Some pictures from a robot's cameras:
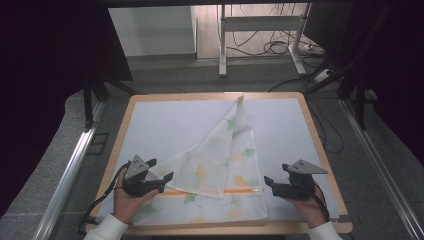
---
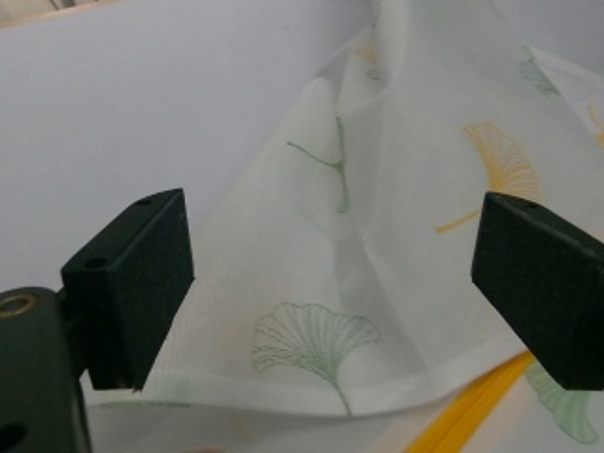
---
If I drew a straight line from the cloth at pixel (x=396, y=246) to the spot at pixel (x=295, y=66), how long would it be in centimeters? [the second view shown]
17.5
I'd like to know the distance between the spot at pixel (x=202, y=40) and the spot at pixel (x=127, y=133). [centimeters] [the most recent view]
12.2
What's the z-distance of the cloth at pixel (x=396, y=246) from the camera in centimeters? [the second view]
19.6
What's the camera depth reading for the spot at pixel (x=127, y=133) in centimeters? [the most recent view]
25.0
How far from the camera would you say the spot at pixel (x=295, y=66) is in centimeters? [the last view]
30.4
